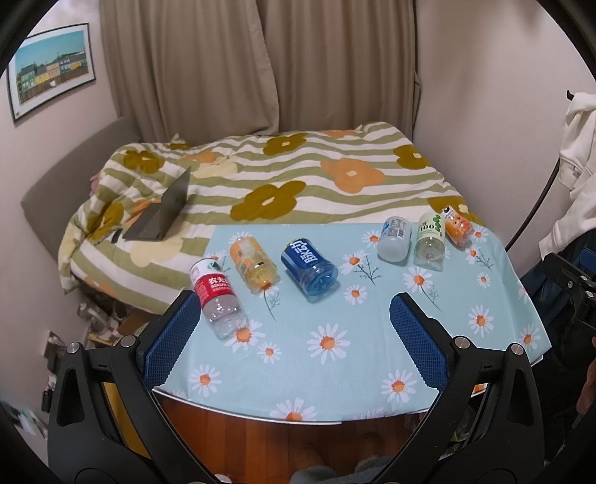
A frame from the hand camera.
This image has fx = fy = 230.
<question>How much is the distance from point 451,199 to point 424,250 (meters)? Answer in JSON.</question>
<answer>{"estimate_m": 0.431}</answer>
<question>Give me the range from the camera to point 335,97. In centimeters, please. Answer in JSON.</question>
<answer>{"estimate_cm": 137.8}</answer>
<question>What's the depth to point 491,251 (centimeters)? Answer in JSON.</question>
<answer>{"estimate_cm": 39.3}</answer>
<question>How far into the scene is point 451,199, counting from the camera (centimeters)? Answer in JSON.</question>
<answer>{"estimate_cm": 66.6}</answer>
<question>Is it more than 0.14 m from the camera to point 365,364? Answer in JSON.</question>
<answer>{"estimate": true}</answer>
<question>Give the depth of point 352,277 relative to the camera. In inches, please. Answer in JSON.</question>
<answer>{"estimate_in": 15.9}</answer>
